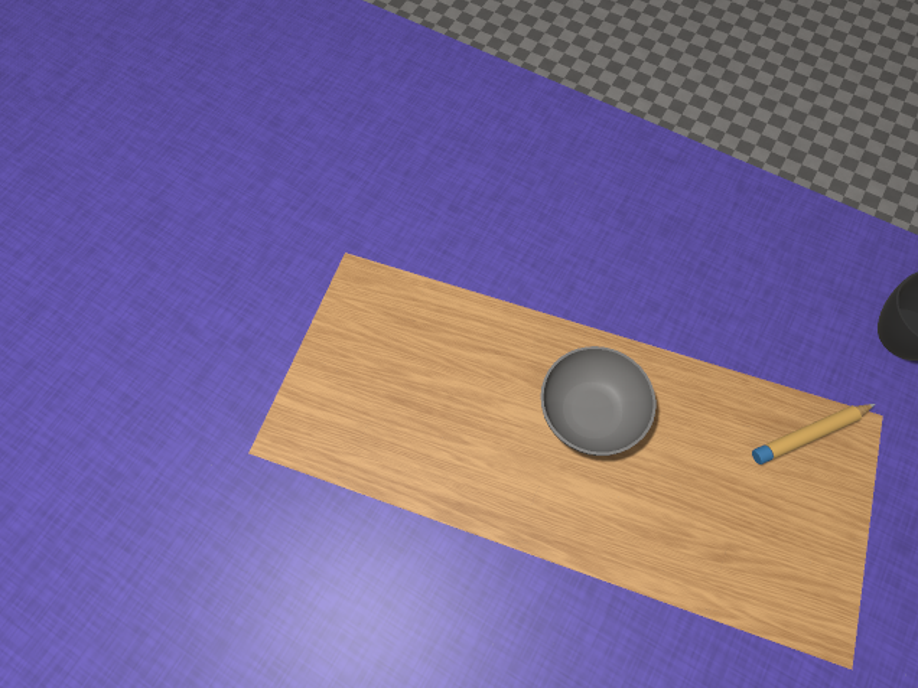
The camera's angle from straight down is 23 deg.
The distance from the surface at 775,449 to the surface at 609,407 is 0.176 m.
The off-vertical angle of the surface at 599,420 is 90 deg.
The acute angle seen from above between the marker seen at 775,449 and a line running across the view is 23 deg.
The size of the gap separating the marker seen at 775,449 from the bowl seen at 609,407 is 0.116 m.
